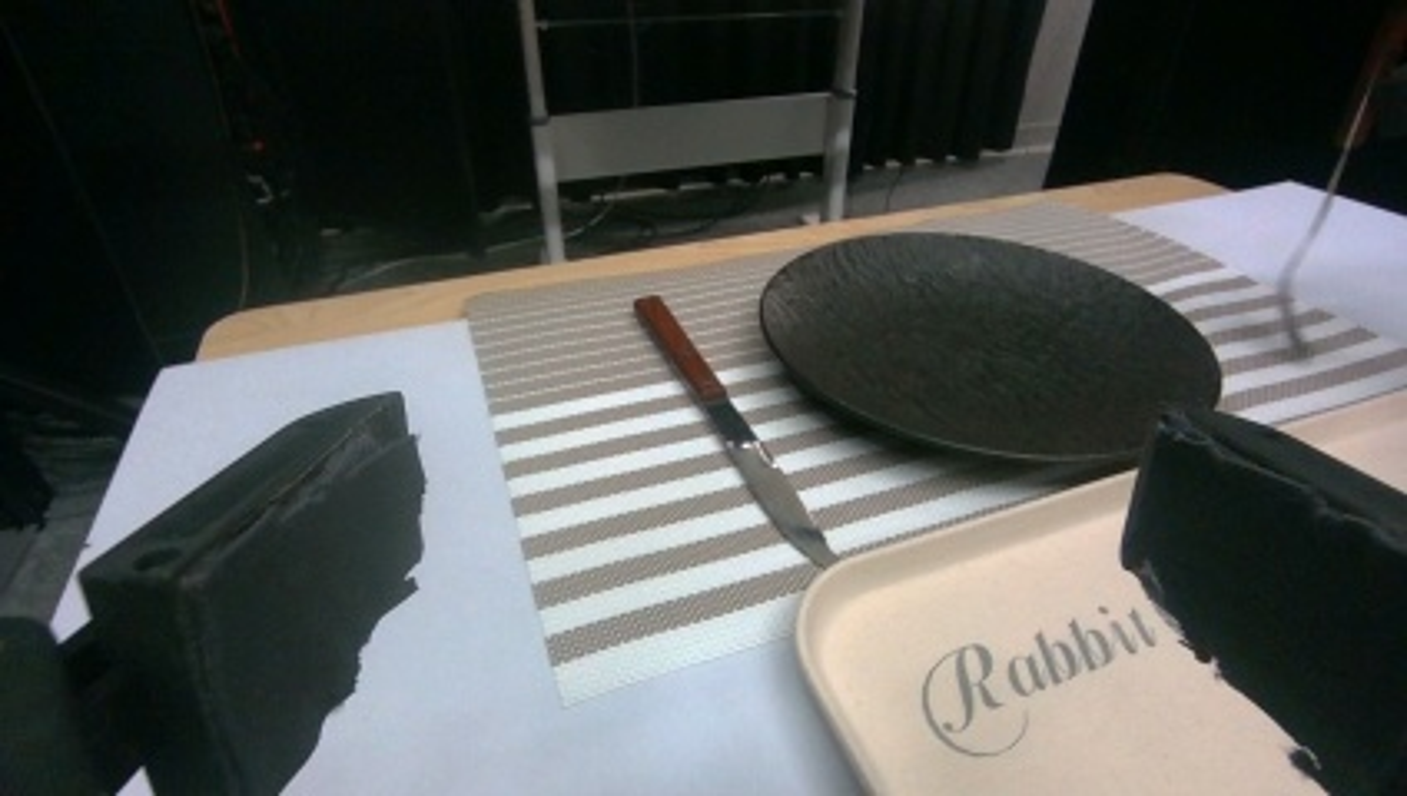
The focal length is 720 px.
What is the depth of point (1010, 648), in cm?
21.8
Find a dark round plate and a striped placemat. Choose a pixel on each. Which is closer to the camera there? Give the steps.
Dark round plate: pixel (983, 346), depth: about 35.3 cm
Striped placemat: pixel (671, 578), depth: about 24.4 cm
Comparison: 24.4 < 35.3
Closer: striped placemat
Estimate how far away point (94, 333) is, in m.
1.126
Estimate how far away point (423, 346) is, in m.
0.369
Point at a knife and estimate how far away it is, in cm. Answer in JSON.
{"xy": [764, 475], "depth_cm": 28.4}
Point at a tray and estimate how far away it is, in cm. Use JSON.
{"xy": [1010, 681], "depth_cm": 20.9}
